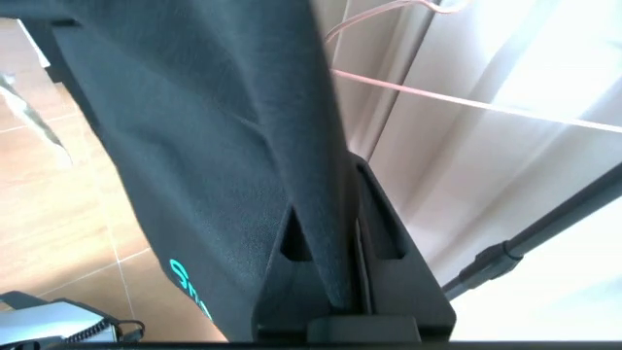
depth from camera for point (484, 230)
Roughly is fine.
0.72 m
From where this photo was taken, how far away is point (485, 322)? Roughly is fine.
0.88 m
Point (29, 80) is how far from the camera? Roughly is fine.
1.51 m
